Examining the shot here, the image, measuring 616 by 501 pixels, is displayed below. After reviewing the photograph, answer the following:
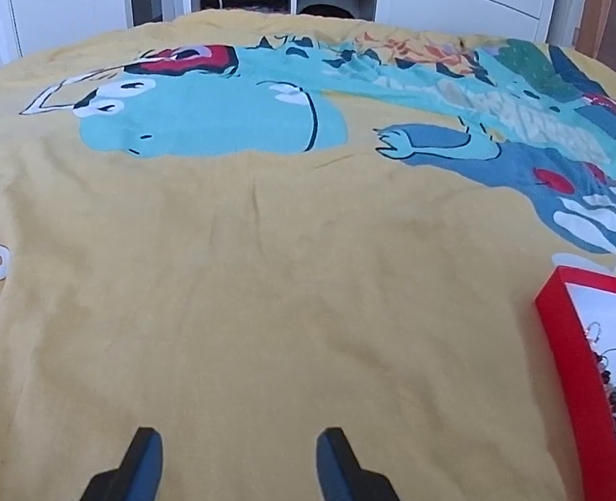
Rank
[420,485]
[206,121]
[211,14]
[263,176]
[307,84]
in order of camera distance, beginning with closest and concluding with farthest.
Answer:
1. [420,485]
2. [263,176]
3. [206,121]
4. [307,84]
5. [211,14]

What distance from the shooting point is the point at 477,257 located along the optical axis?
310 mm

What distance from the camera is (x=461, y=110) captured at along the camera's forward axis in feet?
1.799

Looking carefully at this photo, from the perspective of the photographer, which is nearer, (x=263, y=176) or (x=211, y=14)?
(x=263, y=176)

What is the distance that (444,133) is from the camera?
482 mm

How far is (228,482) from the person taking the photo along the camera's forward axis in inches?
6.54

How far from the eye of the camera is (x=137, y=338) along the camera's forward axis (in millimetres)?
225

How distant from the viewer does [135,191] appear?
329mm

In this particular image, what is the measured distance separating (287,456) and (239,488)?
0.029 m

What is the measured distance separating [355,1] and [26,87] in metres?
1.561

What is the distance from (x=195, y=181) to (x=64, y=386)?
205mm

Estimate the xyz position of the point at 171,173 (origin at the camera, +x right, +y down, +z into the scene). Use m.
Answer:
(-0.119, -0.072, 0.349)

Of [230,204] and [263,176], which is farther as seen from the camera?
[263,176]

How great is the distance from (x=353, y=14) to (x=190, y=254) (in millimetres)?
1881

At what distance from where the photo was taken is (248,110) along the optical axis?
1.563 ft

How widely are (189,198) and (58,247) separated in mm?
114

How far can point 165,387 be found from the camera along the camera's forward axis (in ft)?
0.663

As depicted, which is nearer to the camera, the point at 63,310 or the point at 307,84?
the point at 63,310

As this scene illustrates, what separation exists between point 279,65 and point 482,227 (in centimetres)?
44.3

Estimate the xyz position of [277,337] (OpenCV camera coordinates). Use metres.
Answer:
(-0.018, 0.051, 0.235)

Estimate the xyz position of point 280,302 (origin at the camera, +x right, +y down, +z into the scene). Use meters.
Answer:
(-0.017, 0.033, 0.255)

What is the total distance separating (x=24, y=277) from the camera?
9.82 inches

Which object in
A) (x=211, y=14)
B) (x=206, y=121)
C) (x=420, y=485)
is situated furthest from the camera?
(x=211, y=14)
